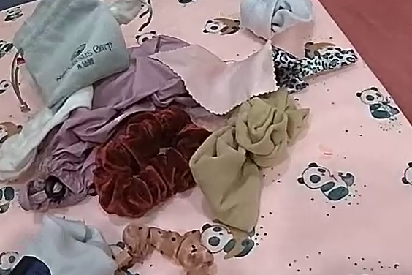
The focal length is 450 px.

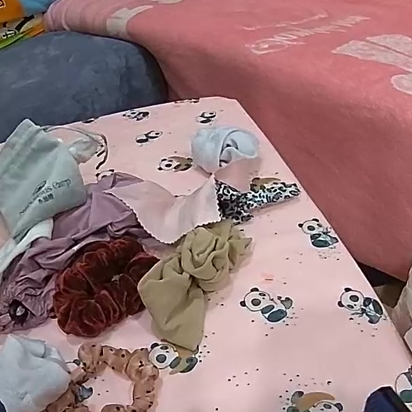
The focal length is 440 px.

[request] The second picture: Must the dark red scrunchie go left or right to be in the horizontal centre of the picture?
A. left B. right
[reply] B. right
